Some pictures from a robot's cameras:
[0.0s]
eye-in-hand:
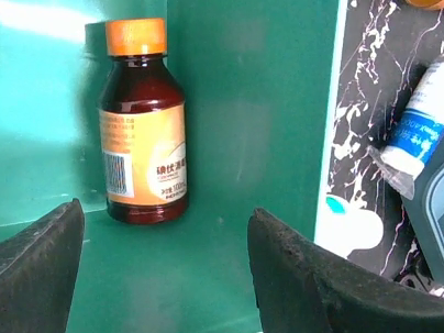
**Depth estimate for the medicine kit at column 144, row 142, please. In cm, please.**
19.8

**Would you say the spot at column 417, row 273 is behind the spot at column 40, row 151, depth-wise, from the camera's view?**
yes

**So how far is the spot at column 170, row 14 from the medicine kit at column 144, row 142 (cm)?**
7.6

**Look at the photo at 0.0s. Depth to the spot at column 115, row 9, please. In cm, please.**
21.6

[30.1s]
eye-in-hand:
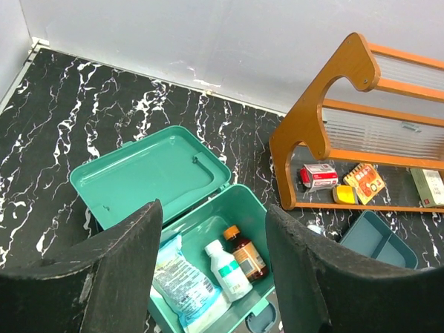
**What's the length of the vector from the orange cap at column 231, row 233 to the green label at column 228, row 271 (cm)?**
7.0

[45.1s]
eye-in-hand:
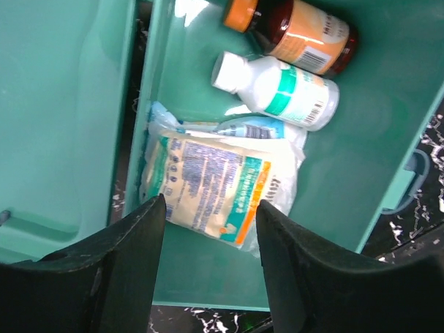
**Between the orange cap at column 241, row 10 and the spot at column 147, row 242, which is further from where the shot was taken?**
orange cap at column 241, row 10

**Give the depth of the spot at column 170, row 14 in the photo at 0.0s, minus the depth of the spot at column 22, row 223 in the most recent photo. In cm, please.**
4.0

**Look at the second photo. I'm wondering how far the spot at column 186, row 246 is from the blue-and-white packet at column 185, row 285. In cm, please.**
7.5

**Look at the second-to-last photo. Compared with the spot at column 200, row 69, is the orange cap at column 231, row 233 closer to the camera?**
yes

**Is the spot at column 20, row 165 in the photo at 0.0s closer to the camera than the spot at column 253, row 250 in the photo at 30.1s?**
yes

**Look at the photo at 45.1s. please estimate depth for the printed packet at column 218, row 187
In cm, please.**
22.5

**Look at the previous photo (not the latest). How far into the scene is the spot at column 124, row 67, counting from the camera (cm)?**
67.9

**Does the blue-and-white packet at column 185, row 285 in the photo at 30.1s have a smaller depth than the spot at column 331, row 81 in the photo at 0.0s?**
no

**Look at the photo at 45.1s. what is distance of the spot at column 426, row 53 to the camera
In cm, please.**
16.8

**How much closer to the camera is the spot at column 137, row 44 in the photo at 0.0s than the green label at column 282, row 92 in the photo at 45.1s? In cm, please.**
2.9

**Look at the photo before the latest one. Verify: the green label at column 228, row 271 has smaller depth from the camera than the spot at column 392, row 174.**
yes

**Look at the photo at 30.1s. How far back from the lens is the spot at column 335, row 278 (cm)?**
6.1

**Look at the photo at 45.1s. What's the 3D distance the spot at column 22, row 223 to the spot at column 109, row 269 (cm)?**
16.1

